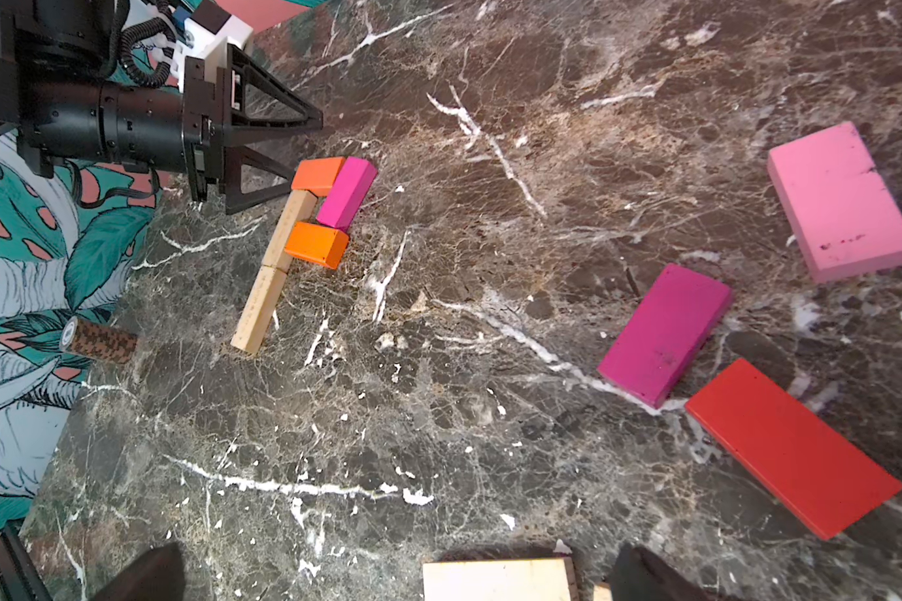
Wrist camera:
Operator: What's the left-right separation from the fingertips to the pink block located at column 853, row 234 in meters? A rough figure will do. Return JSON. Positive means right.
Robot: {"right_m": 0.18}
Operator: What left-right shift would put the TCP in line with the magenta block located at column 357, row 174 in meters? A rough figure will do. Return JSON. Use signs: + is right.
Robot: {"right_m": -0.03}
Operator: How much approach distance remains between the fingertips and the pink block located at column 853, row 234 in meters? A rough figure will do. Return JSON.
Robot: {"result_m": 0.11}
Operator: How much do the fingers need to go left or right to get in line with the orange block located at column 317, row 245 in meters? A rough figure will do. Return JSON. Use signs: + is right.
Robot: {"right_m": -0.07}
Operator: How much approach distance remains between the fingertips and the orange block located at column 317, row 245 in meters? A rough figure will do. Return JSON.
Robot: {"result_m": 0.30}
Operator: Going by the picture from the wrist, should the gripper shift up or shift down to point at the magenta block located at column 357, row 174? Return JSON.
Robot: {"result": "up"}
